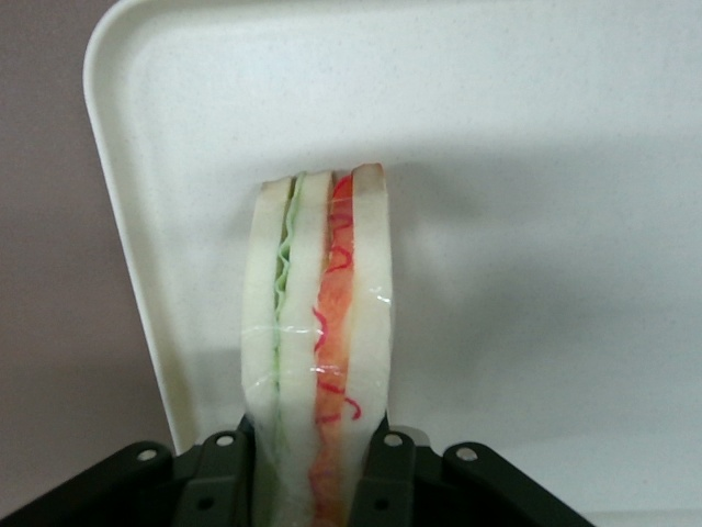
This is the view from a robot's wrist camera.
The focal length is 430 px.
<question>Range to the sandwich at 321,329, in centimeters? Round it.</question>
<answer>The sandwich at 321,329 sits about 13cm away.</answer>
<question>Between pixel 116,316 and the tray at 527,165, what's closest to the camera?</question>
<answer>The tray at 527,165, I think.</answer>
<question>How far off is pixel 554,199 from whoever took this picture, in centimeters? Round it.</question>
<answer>It's 17cm away.</answer>
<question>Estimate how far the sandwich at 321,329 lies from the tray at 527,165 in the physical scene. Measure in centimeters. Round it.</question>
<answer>Around 10cm, point to point.</answer>
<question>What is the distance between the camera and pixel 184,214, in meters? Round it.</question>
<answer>Roughly 0.17m.</answer>
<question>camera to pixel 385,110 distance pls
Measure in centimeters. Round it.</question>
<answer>The depth is 16cm.</answer>
